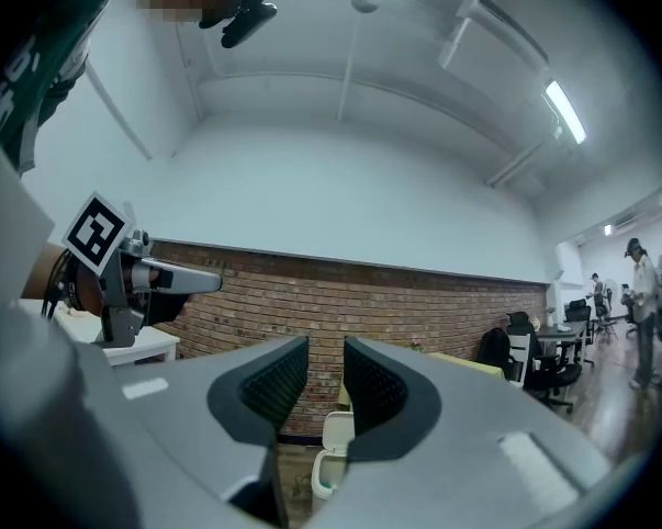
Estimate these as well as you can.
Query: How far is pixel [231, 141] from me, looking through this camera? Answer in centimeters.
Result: 124.5 centimeters
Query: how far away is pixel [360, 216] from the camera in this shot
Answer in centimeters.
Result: 122.8 centimeters
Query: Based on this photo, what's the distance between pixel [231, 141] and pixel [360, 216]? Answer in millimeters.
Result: 1487 millimeters
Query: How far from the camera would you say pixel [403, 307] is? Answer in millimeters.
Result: 1252 millimeters
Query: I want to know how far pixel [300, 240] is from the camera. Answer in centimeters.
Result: 111.8 centimeters
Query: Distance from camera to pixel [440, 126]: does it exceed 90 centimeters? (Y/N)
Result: Y
